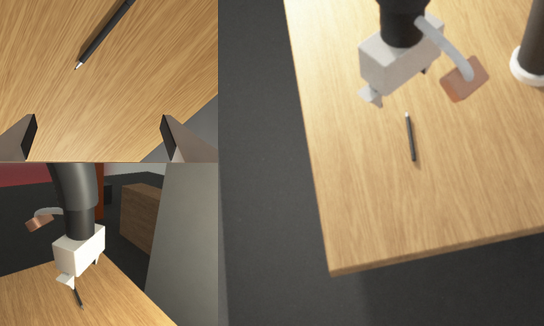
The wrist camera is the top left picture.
| the point at x=121, y=23 distance from lens | 0.21 metres |
| the pen seen at x=105, y=31 distance from lens | 0.20 metres |
| depth order the point at x=75, y=50 vs the point at x=111, y=147 - farther | the point at x=111, y=147 |
| the point at x=80, y=109 depth | 0.27 metres |
| more distant: the point at x=60, y=30 or the point at x=72, y=131 | the point at x=72, y=131 |
| d(the point at x=72, y=131, the point at x=121, y=23) | 0.17 metres |
| the pen seen at x=105, y=31 ↔ the point at x=60, y=30 distance | 0.05 metres |
